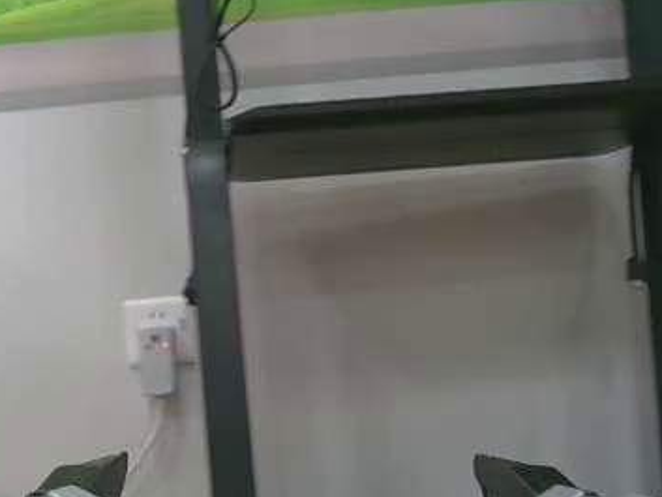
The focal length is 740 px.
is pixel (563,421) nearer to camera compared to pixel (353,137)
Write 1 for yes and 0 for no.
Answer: 0
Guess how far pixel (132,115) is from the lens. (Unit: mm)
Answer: It's about 936 mm away.
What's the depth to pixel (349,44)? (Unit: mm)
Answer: 967 mm.
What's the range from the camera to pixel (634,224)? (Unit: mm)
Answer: I'd say 893 mm.
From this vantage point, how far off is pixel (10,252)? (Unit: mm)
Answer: It's about 910 mm away.
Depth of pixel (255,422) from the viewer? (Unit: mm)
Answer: It's 928 mm away.
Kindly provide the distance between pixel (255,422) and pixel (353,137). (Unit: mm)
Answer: 416 mm or so.
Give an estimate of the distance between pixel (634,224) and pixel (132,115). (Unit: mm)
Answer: Just about 626 mm.
